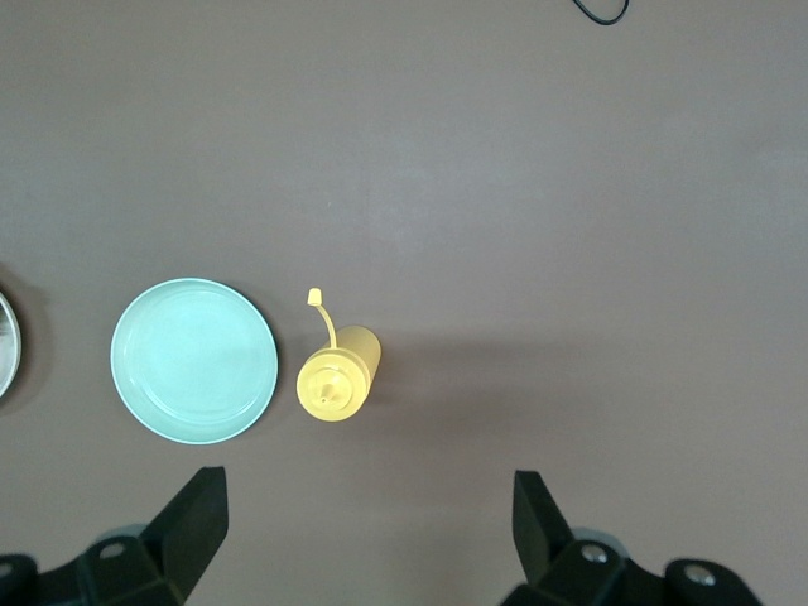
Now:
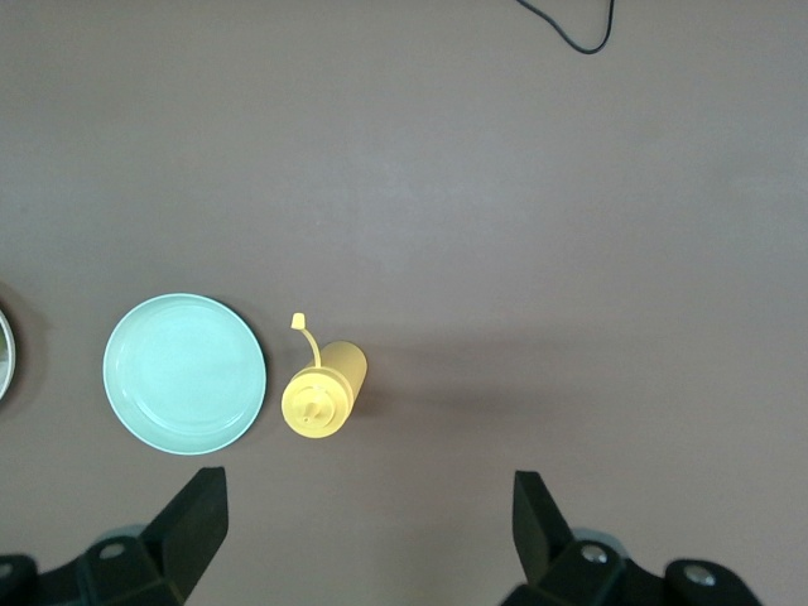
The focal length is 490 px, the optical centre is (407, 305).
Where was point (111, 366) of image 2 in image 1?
[119, 354]
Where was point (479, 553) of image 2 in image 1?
[497, 543]
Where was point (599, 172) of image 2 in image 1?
[618, 148]
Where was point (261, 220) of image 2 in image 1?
[271, 202]
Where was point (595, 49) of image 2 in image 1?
[613, 20]
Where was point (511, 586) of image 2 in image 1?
on the gripper
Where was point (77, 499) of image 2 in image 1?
[86, 491]
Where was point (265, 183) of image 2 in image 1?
[275, 164]
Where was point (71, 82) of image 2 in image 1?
[74, 62]
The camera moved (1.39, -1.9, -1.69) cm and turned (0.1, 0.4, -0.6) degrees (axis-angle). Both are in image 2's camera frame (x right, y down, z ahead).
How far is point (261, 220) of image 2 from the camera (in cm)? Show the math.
Same point in image 1: (271, 202)
Lens distortion: small
With the camera's turn undone = (271, 202) rotated by (-0.1, -0.4, 0.6) degrees = (268, 201)
Parallax in y = 201 - 220 = -19 px
Pixels from centre = 201 - 305 = -104 px
Depth = (focal length × move down - pixels from centre × move ahead) / parallax = (490 × (-1.9) - (-104) × (-1.69)) / (-19) = (-931 - 175.76) / (-19) = -1106.76 / (-19) = 58.3 cm
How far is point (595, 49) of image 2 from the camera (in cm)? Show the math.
Same point in image 1: (613, 20)
Lens distortion: small
With the camera's turn undone = (613, 20) rotated by (-0.1, -0.4, 0.6) degrees = (612, 24)
Parallax in y = 24 - 49 = -25 px
Pixels from centre = 24 - 305 = -281 px
Depth = (focal length × move down - pixels from centre × move ahead) / parallax = (490 × (-1.9) - (-281) × (-1.69)) / (-25) = (-931 - 474.89) / (-25) = -1405.89 / (-25) = 56.2 cm
